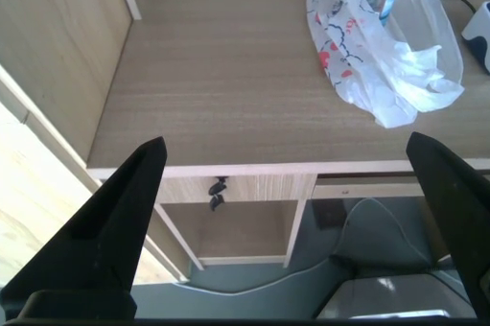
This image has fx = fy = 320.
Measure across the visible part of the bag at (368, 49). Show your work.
Physical size ≈ 21.9 cm
Endpoints: (323, 66), (448, 20)
Size in the image = √((448 − 323)² + (66 − 20)²) = 133 px
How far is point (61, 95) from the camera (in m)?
0.363
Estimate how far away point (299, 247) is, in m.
1.051
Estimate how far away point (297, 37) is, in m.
0.558
